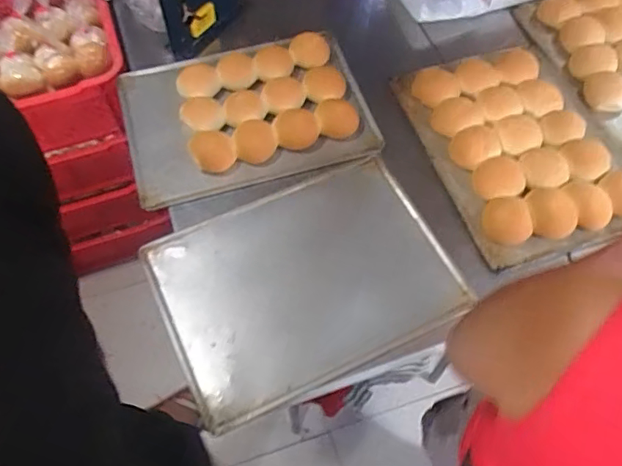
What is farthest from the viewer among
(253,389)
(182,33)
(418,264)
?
(182,33)

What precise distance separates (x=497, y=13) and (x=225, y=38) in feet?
1.96

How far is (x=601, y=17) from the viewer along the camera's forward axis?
3.645 feet

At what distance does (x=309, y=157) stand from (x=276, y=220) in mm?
136

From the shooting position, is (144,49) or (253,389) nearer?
(253,389)

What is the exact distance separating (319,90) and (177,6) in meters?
0.32

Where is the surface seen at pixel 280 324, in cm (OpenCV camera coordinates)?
(-4.9, 14.6, 85.5)

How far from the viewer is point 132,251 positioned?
1538mm

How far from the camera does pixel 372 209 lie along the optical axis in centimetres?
94.8

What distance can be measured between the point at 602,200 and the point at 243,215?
2.014ft

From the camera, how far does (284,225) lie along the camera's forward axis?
94.7 cm

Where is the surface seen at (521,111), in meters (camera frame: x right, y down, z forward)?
(0.393, -0.226, 0.998)

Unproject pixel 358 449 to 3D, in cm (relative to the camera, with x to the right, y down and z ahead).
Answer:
(12.7, 58.2, 143.8)

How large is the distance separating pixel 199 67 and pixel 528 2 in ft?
2.36

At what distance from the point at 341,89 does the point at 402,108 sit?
0.12m

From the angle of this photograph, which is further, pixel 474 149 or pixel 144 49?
pixel 144 49

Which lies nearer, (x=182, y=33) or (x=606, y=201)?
(x=606, y=201)

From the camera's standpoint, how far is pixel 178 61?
110.5 cm

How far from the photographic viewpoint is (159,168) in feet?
3.20

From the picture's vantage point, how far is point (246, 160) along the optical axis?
0.97 metres

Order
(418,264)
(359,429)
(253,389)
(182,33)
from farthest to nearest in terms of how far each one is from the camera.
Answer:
(359,429) → (182,33) → (418,264) → (253,389)

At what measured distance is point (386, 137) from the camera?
3.410 feet

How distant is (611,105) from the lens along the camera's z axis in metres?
1.02
